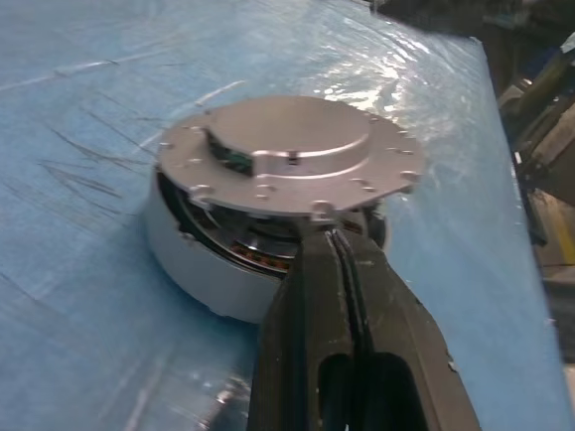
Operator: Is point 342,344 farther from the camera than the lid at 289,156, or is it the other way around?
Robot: lid at 289,156
